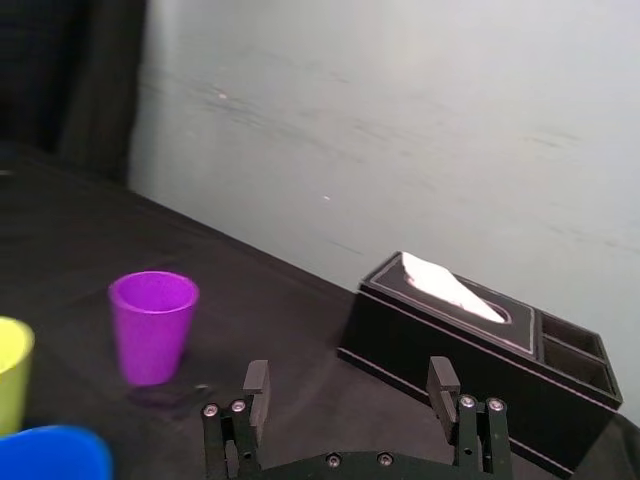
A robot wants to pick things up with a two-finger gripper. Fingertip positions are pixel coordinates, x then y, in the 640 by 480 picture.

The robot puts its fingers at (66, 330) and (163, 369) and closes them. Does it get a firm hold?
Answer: No

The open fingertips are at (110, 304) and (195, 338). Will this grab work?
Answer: Yes

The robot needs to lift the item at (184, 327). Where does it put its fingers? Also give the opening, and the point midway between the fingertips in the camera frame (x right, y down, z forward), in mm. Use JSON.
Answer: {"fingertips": [[96, 319], [205, 321]], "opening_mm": 85, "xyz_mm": [-142, 62, 328]}

